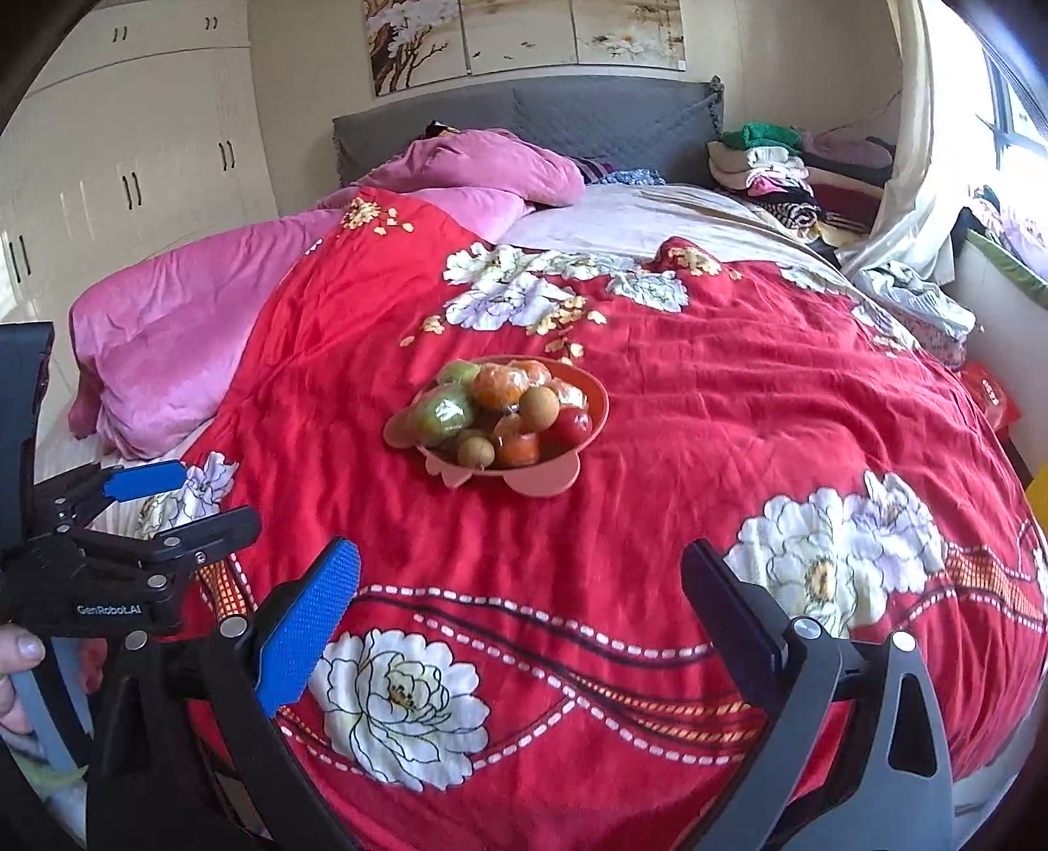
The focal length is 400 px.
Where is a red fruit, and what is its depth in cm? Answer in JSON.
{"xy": [573, 423], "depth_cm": 25.3}
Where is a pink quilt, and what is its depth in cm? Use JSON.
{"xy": [190, 296], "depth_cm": 38.0}
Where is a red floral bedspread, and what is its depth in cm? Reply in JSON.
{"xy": [522, 681], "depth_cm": 16.4}
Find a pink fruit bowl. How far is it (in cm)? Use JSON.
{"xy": [551, 476], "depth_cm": 24.2}
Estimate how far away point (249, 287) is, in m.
0.406
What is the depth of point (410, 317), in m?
0.461
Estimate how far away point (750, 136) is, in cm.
115.5
